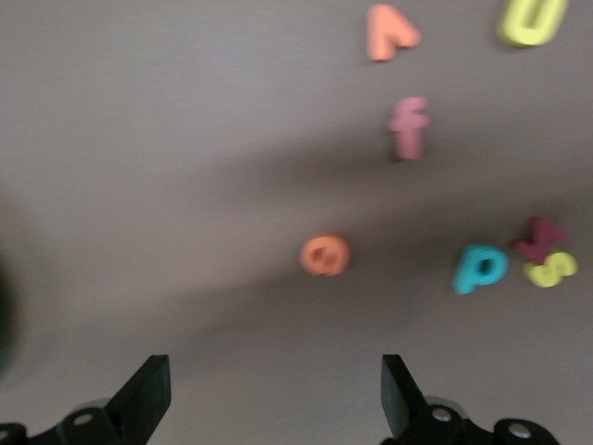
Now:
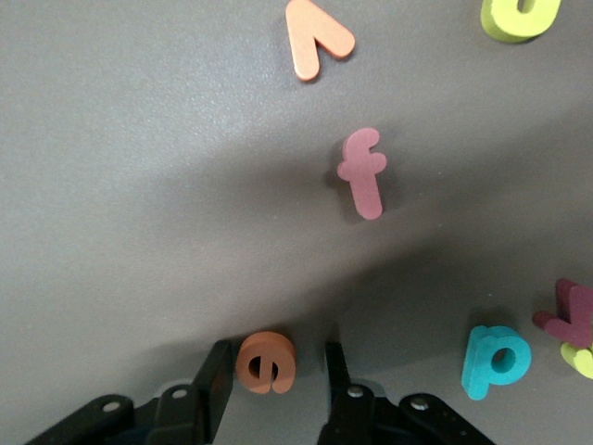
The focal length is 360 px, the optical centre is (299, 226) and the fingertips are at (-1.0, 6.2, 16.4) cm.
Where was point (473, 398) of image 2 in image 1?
[460, 293]
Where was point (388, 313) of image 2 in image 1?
[410, 229]
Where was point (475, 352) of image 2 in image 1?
[465, 260]
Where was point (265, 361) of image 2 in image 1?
[324, 251]
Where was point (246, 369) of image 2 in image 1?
[309, 255]
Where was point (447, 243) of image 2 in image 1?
[458, 183]
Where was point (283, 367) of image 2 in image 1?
[336, 257]
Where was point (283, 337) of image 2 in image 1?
[338, 238]
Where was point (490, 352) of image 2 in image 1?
[476, 261]
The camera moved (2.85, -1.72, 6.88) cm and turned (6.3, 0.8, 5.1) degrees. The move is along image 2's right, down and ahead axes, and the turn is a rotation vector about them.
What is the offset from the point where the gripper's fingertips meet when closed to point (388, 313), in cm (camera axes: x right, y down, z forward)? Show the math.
Same point in image 1: (410, 229)
Lens distortion: small
Corrected for the turn = (410, 229) rotated by (-6.3, -0.8, -5.1) degrees = (407, 259)
Disparity in y = 259 - 313 = -54 px
Pixels from centre = 259 - 226 = 33 px
Depth = (focal length × move down - pixels from centre × move ahead) / disparity = (360 × (-1.72) - 33 × 6.88) / (-54) = (-619.2 - 227.04) / (-54) = -846.24 / (-54) = 15.7 cm
Right of the camera = (x - centre x) × depth / focal length = (388 - 299) × 15.7 / 360 = 3.9 cm
Down from the camera = (y - centre y) × depth / focal length = (313 - 226) × 15.7 / 360 = 3.8 cm
From the fingertips = (right, down, depth) - fingertips = (3.9, 3.8, 15.7) - (-1.0, 6.2, 16.4) = (4.9, -2.4, -0.7) cm
Between the fingers? no
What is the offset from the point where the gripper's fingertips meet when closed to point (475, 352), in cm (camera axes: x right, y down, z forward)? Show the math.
Same point in image 1: (465, 260)
Lens distortion: small
Corrected for the turn = (465, 260) rotated by (-6.3, -0.8, -5.1) degrees = (465, 285)
Disparity in y = 285 - 352 = -67 px
Pixels from centre = 285 - 226 = 59 px
Depth = (focal length × move down - pixels from centre × move ahead) / disparity = (360 × (-1.72) - 59 × 6.88) / (-67) = (-619.2 - 405.92) / (-67) = -1025.12 / (-67) = 15.3 cm
Right of the camera = (x - centre x) × depth / focal length = (475 - 299) × 15.3 / 360 = 7.5 cm
Down from the camera = (y - centre y) × depth / focal length = (352 - 226) × 15.3 / 360 = 5.4 cm
From the fingertips = (right, down, depth) - fingertips = (7.5, 5.4, 15.3) - (-1.0, 6.2, 16.4) = (8.5, -0.8, -1.1) cm
Between the fingers? no
